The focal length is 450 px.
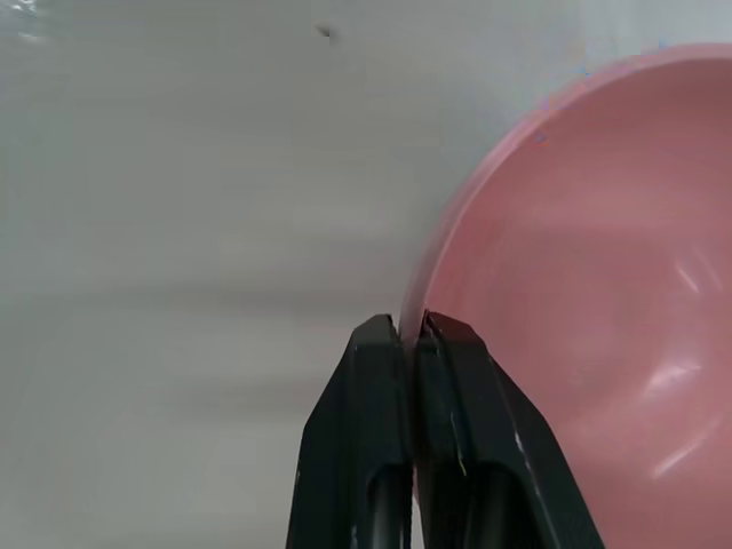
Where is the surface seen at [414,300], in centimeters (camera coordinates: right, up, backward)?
(1.1, -0.5, -9.3)

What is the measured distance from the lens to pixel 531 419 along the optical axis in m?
0.066

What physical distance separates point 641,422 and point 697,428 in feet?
0.062

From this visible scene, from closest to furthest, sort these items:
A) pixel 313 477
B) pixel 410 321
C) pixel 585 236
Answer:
1. pixel 313 477
2. pixel 410 321
3. pixel 585 236

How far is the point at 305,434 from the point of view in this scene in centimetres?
6.5

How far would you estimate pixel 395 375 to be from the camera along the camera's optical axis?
0.229ft

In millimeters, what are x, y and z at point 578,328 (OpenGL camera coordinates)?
(65, -16, -133)

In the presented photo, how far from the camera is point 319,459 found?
0.062m

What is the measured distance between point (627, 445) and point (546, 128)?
0.353ft

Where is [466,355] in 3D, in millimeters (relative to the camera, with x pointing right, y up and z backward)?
(17, -13, -74)

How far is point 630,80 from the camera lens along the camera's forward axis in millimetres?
80

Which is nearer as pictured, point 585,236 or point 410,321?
point 410,321

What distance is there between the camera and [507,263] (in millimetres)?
122

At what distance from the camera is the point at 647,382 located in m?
0.140

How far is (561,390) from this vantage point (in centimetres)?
13.4

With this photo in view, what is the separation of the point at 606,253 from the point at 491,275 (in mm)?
38

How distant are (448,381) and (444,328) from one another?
12 millimetres

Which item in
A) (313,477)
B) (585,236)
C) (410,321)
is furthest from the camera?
(585,236)

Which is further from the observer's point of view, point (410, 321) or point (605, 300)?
point (605, 300)

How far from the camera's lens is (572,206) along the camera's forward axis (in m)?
0.121

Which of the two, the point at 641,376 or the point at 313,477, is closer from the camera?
the point at 313,477

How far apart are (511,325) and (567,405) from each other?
1.31 inches
